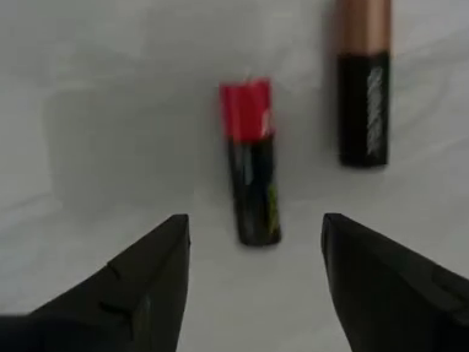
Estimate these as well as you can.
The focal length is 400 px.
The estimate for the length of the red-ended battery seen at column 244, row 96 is 5 centimetres.
